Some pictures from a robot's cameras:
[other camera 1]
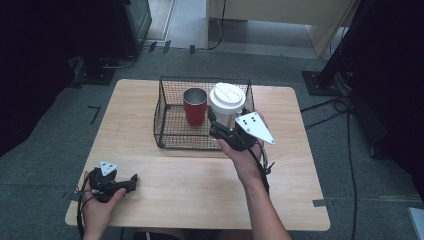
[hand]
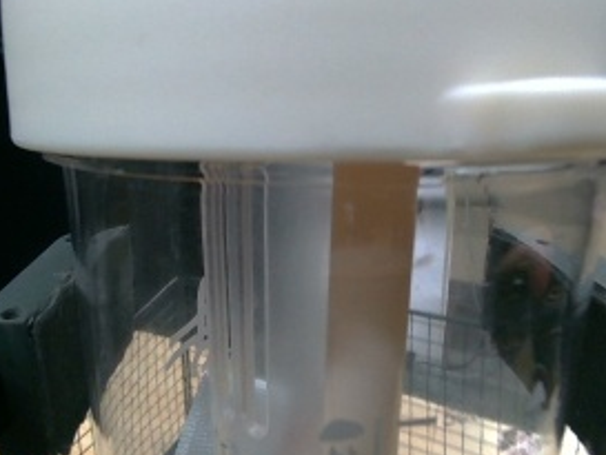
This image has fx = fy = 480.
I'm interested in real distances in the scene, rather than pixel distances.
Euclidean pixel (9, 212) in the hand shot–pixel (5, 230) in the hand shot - 46 mm
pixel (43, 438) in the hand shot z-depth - 74 mm
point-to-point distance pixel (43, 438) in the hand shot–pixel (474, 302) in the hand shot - 68 mm
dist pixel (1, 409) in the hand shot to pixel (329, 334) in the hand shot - 52 mm
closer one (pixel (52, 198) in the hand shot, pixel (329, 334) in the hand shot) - pixel (329, 334) in the hand shot
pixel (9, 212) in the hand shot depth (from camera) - 1165 mm
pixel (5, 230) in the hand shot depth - 1157 mm
